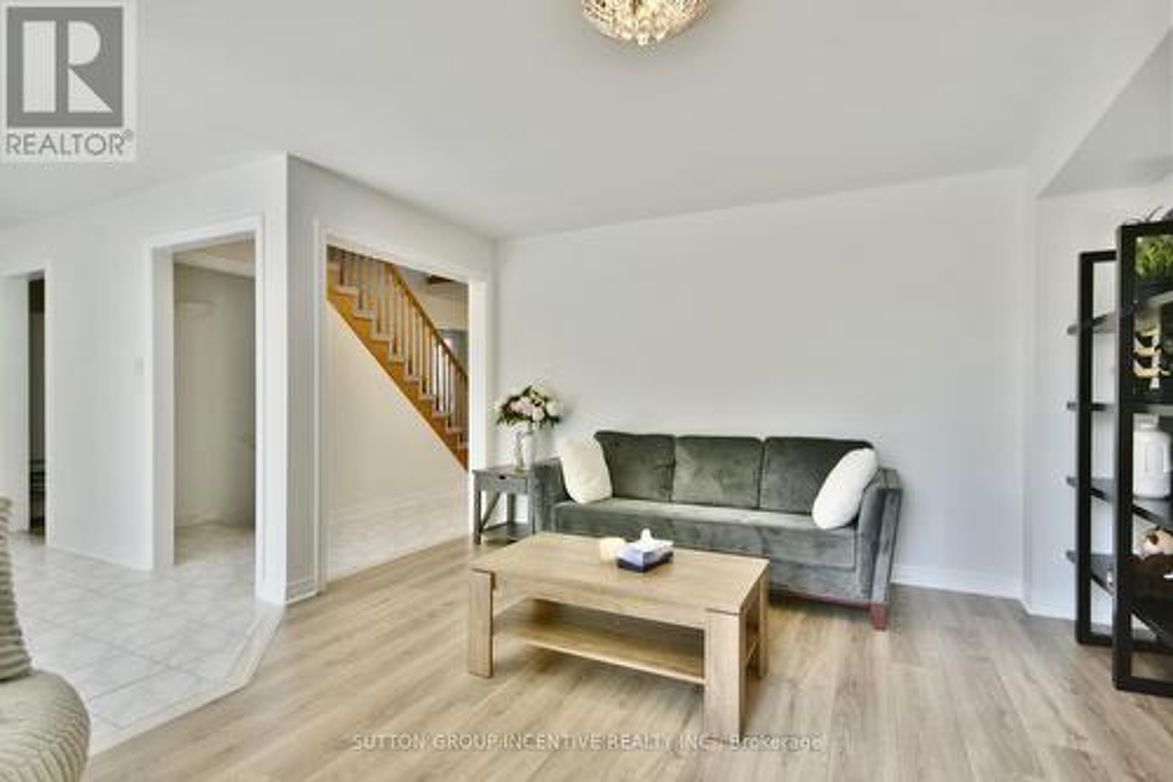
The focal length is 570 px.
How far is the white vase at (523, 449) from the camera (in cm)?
447.9
